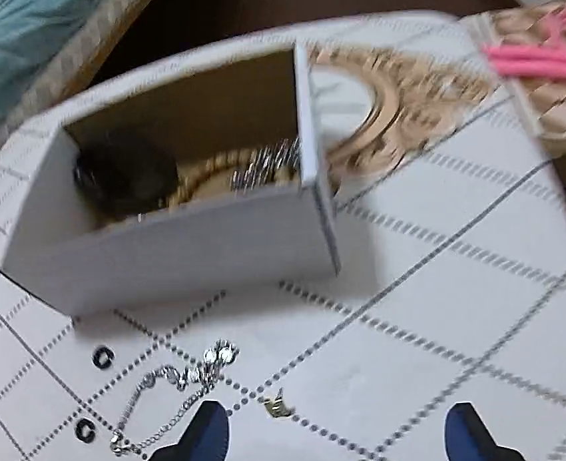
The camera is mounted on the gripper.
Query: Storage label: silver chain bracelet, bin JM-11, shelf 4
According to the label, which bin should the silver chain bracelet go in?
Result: It should go in bin JM-11.
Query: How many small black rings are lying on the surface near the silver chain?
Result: There are two small black rings.
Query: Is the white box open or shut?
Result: The white box is open.
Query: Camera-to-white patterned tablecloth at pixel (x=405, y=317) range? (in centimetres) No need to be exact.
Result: 19
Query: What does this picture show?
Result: An open white box holding jewelry and a dark object sits on a patterned white surface, with a silver chain and a few small items lying in front of it.
